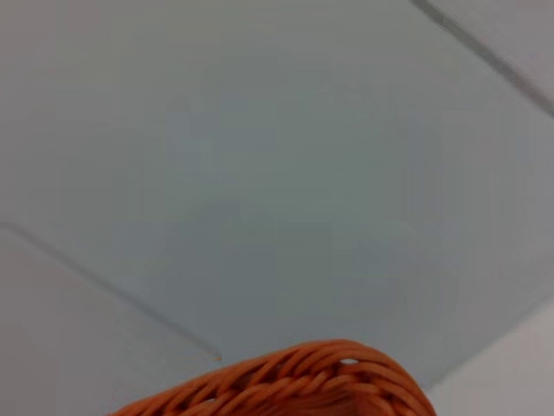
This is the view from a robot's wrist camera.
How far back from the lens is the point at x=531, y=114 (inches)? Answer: 15.4 inches.
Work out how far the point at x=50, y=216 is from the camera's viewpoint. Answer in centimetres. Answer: 48.0 centimetres.
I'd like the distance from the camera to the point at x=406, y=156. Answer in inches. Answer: 16.3 inches.
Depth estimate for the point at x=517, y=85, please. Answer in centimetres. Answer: 37.6 centimetres.
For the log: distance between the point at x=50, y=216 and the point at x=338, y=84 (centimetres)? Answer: 28.6 centimetres.
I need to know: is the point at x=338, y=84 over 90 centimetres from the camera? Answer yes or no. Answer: No.
